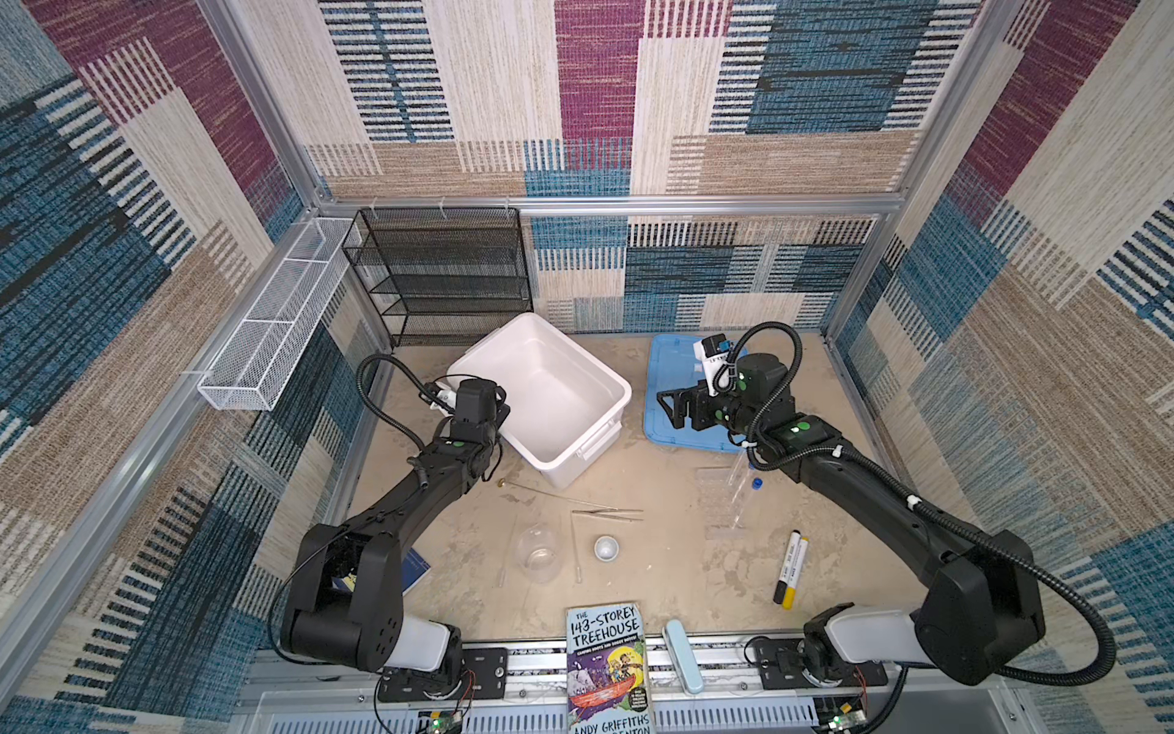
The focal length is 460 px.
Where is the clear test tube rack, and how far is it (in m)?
(726, 512), 0.909 m
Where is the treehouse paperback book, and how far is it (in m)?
(604, 634), 0.757 m
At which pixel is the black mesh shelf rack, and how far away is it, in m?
(417, 265), 1.106 m
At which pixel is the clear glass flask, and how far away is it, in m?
(540, 552), 0.885 m
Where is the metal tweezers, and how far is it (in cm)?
(611, 513), 91.8 cm
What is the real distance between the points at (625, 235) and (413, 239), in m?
0.482
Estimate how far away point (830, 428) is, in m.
0.598
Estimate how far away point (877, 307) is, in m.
1.094
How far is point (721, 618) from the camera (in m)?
0.799
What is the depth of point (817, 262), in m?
1.131
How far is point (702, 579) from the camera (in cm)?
84.0
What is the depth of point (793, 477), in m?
0.600
